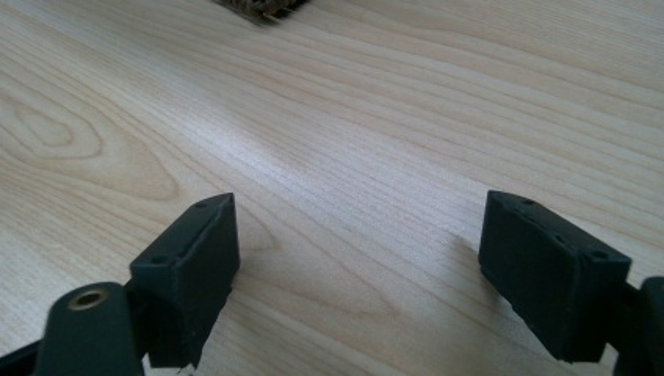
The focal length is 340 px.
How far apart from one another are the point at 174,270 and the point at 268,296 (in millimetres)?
50

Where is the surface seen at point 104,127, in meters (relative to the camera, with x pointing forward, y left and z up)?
(0.134, 0.090, 0.024)

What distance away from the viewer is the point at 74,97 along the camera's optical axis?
0.464 ft

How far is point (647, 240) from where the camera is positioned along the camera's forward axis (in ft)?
0.37

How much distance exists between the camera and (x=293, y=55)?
15.4 centimetres

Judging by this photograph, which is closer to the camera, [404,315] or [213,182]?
[404,315]

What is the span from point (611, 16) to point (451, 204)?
143mm

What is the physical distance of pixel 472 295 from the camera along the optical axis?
10.6 centimetres

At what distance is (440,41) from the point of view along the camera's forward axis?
0.532 feet

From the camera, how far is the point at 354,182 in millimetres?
122

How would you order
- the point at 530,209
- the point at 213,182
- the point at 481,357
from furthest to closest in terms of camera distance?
1. the point at 213,182
2. the point at 481,357
3. the point at 530,209

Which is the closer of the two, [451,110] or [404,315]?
[404,315]

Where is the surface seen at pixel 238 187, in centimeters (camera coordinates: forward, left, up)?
(12.1, 3.3, 0.0)

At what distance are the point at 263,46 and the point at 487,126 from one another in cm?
10.4

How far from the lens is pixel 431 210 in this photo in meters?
0.12

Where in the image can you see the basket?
[260, 11]

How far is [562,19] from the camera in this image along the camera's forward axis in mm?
169

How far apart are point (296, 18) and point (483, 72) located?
0.303 ft
